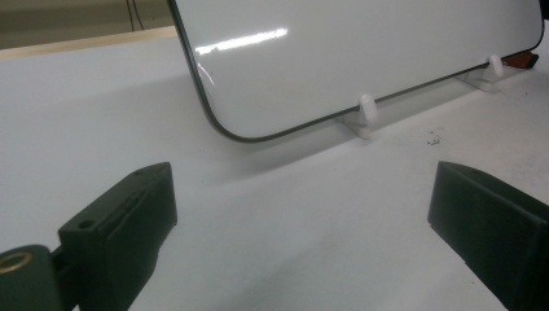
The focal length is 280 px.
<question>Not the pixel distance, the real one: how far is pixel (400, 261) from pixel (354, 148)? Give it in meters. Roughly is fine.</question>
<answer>0.09 meters</answer>
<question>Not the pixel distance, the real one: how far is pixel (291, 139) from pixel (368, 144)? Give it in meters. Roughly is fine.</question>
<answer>0.06 meters</answer>
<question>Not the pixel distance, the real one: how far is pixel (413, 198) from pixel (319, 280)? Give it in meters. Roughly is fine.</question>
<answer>0.09 meters</answer>
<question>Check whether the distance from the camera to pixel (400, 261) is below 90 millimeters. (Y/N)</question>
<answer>N</answer>
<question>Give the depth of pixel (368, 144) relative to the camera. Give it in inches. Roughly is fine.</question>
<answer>9 inches</answer>
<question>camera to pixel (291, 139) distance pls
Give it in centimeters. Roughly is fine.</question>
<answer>23 centimeters</answer>
